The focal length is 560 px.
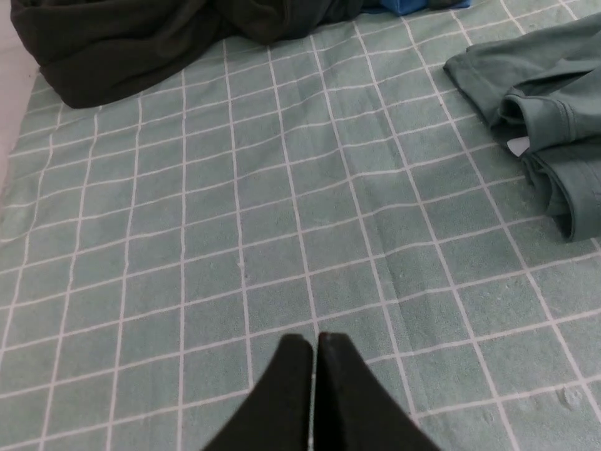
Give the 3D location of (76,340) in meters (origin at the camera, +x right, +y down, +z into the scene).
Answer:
(-0.165, 0.085, 0.419)

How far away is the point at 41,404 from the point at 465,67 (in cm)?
42.4

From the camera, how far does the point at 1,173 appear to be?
0.606m

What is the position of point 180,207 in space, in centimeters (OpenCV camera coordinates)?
(-10.2, -1.6, 48.2)

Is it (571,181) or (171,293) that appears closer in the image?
(571,181)

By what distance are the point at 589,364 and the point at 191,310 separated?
0.848 ft

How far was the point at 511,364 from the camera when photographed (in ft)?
1.067

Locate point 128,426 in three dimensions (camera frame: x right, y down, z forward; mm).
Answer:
(-110, 130, 364)

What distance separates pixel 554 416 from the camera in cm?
30.2

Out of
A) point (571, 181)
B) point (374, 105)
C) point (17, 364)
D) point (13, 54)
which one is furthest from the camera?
point (13, 54)

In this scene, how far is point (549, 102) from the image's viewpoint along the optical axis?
36.4 centimetres

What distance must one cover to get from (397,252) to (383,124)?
135mm

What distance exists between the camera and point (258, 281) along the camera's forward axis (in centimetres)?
41.1

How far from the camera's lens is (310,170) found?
469 millimetres

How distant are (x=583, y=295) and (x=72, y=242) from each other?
39.6 cm

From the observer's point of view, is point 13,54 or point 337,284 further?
point 13,54

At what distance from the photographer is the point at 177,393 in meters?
0.371

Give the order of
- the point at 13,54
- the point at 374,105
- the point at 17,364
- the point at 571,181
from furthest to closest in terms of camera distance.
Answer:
the point at 13,54 → the point at 374,105 → the point at 17,364 → the point at 571,181

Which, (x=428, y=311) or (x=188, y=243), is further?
(x=188, y=243)

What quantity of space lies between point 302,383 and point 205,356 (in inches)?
11.97

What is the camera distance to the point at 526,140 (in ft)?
1.244

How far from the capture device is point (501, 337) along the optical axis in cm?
33.8

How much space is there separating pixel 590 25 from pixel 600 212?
0.225 meters
